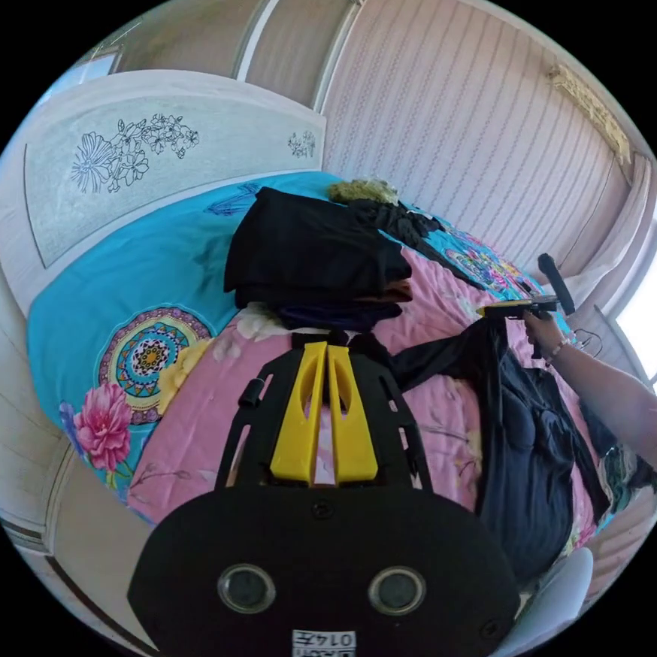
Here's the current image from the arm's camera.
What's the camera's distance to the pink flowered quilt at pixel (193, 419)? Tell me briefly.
The camera is separated from the pink flowered quilt at pixel (193, 419) by 0.221 meters.
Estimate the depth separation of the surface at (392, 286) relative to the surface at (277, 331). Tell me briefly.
Depth-wise, the surface at (392, 286) exceeds the surface at (277, 331) by 0.091 meters.
